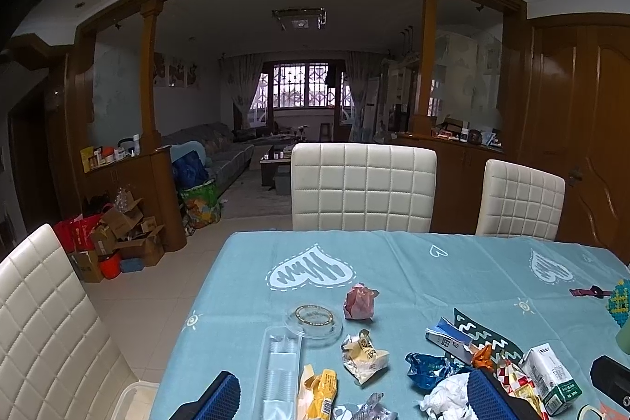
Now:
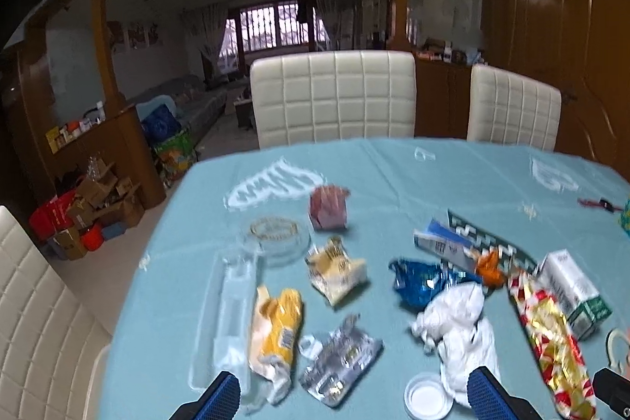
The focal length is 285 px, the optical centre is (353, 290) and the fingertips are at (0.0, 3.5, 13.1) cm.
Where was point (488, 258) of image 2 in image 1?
[483, 352]
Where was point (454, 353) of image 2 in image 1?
out of view
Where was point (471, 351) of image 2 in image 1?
out of view
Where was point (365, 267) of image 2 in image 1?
[388, 357]
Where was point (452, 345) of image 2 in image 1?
[449, 419]
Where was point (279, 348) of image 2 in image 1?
[322, 413]
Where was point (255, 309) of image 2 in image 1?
[301, 382]
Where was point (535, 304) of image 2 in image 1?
[517, 388]
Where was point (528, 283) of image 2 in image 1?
[512, 372]
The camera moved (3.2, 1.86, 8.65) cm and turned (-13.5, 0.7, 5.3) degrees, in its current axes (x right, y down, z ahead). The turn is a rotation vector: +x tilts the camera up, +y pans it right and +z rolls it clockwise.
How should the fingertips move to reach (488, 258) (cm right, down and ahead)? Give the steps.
Same point in image 1: (483, 352)
Lens distortion: too large to triangulate
Depth by eye ≈ 30.2 cm
Right of the camera ≈ 15.7 cm
Down from the camera ≈ -3.8 cm
Offset = (right, down, depth) − fingertips = (15.7, -3.8, 30.2) − (0.0, 3.5, 13.1) = (15.7, -7.3, 17.1) cm
Between the fingers? no
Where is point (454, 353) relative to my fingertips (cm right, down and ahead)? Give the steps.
Same point in image 1: out of view, so can't triangulate
Depth by eye ≈ 20.6 cm
Right of the camera ≈ 7.8 cm
Down from the camera ≈ 4.8 cm
Offset = (right, down, depth) − fingertips = (7.8, 4.8, 20.6) − (0.0, 3.5, 13.1) = (7.8, 1.3, 7.5) cm
Between the fingers? no
